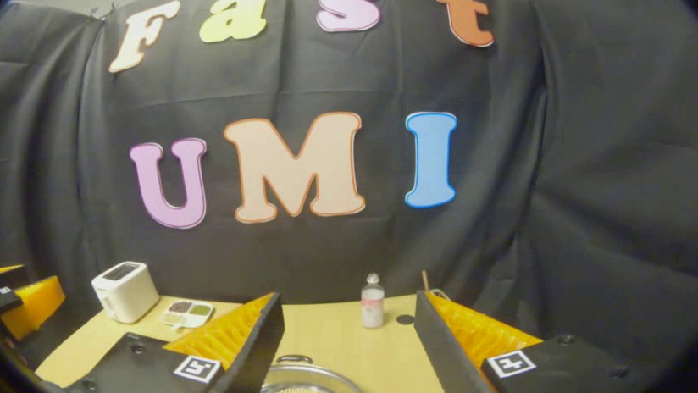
Please report the distance between the lens and the spot at pixel (545, 134).

roughly 0.65 m

From where this photo was taken, how far away is the spot at pixel (296, 33)?

roughly 0.63 m

What's the z-distance of the small bottle near (372, 302) from the camera?

roughly 0.65 m

The spot at pixel (175, 225) — depth?

roughly 0.69 m

Work out how far the spot at pixel (412, 332) is from the camera's viewpoint.

roughly 0.63 m

What's the depth of the spot at pixel (451, 49) in this frame?

roughly 0.66 m

